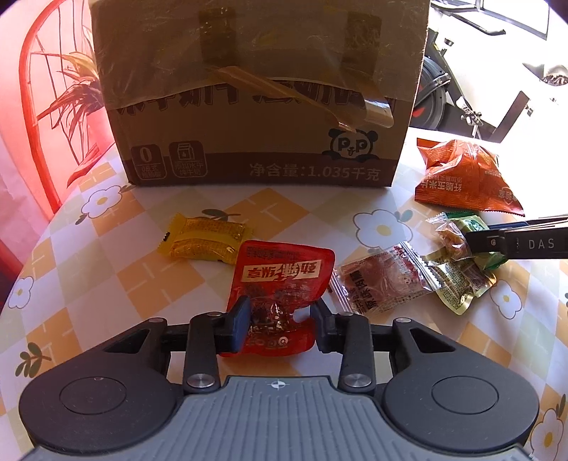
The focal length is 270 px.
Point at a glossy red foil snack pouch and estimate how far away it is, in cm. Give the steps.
Pixel: (283, 277)
Endpoints: (231, 290), (308, 305)
Span in pixels = sqrt((308 - 231)^2 + (305 - 290)^2) = 78 px
Physical span: about 4.0 cm
Distance from the camera = focal length * physical span / span in pixels = 270 * 4.0 / 78 = 13.8 cm
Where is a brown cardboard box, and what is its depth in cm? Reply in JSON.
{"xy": [196, 109], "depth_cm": 20.3}
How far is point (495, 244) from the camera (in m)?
0.155
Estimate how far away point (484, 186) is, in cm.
22.0
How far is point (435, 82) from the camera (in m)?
0.973
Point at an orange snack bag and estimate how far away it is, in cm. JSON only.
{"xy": [462, 176], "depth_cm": 23.0}
